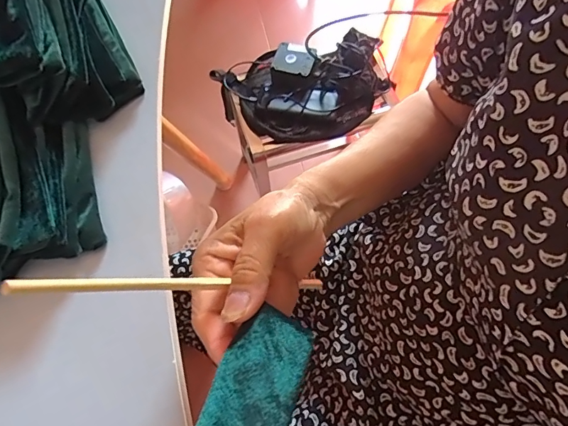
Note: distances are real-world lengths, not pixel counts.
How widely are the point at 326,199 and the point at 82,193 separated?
19.1 centimetres

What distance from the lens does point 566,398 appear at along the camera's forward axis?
22.4cm

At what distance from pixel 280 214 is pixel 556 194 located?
0.481ft

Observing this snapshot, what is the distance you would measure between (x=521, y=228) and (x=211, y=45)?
133.3cm

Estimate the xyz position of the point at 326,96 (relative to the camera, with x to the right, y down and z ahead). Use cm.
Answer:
(8.1, -22.0, 83.1)

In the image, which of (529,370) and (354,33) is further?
(354,33)

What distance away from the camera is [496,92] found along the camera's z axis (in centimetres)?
23.8

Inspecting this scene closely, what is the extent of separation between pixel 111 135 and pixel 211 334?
22.0 centimetres

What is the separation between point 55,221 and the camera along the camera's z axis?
313mm

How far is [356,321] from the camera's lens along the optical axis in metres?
0.463

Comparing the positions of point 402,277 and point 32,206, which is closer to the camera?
point 32,206

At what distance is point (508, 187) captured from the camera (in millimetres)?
237

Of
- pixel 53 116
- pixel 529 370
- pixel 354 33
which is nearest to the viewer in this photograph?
pixel 529 370

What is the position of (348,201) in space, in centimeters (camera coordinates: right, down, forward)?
(5.0, -0.9, 34.0)

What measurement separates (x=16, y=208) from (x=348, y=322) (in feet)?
1.052

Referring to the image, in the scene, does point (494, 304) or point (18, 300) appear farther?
point (18, 300)

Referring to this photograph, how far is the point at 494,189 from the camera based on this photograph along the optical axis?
243 mm

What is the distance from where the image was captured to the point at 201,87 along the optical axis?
1382 mm

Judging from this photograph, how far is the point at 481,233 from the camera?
0.256 metres

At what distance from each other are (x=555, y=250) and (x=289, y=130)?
2.106 feet

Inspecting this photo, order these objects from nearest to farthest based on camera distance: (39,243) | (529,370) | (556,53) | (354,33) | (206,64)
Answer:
(556,53) < (529,370) < (39,243) < (354,33) < (206,64)

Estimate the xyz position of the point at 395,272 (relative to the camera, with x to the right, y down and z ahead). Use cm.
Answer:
(9.8, 5.3, 38.9)

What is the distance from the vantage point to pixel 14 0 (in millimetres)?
352
